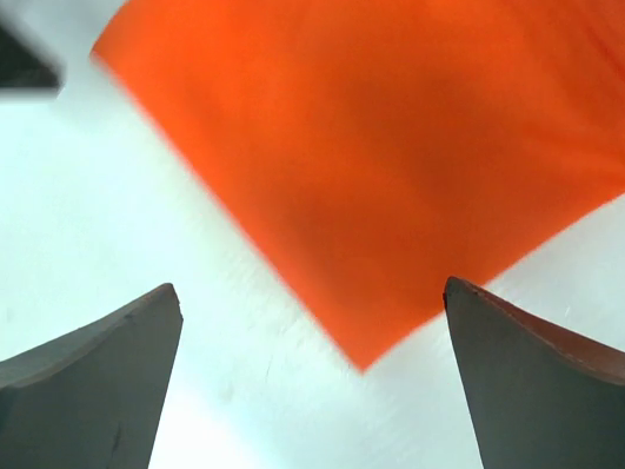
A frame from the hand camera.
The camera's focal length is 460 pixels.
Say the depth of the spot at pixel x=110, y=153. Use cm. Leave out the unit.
26.3
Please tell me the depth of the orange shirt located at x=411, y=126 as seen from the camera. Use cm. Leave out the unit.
22.5
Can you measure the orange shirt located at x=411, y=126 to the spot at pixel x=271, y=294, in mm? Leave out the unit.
115
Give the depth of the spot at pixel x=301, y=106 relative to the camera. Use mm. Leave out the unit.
235
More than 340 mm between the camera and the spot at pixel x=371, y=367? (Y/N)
N
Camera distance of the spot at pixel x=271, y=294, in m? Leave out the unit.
0.252
